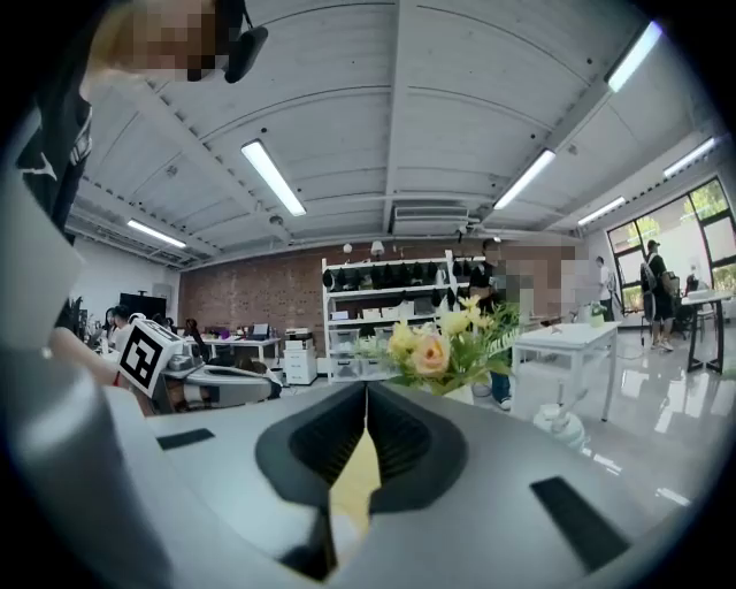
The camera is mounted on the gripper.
the spot at (321, 247) vs the spot at (327, 204) farther = spot at (321, 247)
depth at the spot at (308, 304) (feet) = 11
the spot at (416, 270) distance from lens (feet) = 8
camera depth of the spot at (224, 277) (feet) = 11
d(the spot at (416, 270), the spot at (224, 277)) (feet) = 14
d(the spot at (321, 247), the spot at (327, 204)) (feet) = 4
farthest of the spot at (258, 357) and the spot at (293, 383) = spot at (258, 357)
